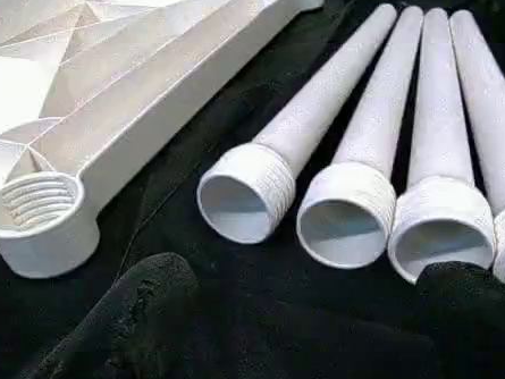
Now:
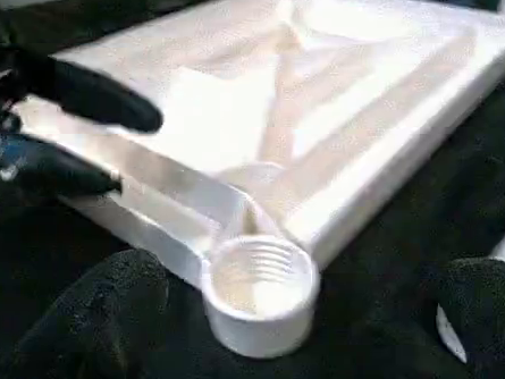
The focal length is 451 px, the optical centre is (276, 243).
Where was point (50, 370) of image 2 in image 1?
on the gripper
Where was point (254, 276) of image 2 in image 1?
[33, 207]
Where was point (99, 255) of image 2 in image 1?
out of view
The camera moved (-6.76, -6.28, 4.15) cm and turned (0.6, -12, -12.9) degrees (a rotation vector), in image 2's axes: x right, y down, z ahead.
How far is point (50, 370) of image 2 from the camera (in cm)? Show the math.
Same point in image 1: it moves with the camera, so can't triangulate
Depth ≈ 6.7 cm
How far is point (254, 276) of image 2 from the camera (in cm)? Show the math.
Same point in image 1: (33, 207)
Lens distortion: small
Without the rotation = (33, 207) rotated by (-0.6, 12, 12.9) degrees = (156, 176)
Disparity in y = 176 - 276 = -100 px
Pixels from centre = 176 - 243 = -67 px
Depth = (focal length × move down - pixels from centre × move ahead) / disparity = (451 × (-6.28) - (-67) × 4.15) / (-100) = (-2832.28 - (-278.05)) / (-100) = -2554.23 / (-100) = 25.5 cm
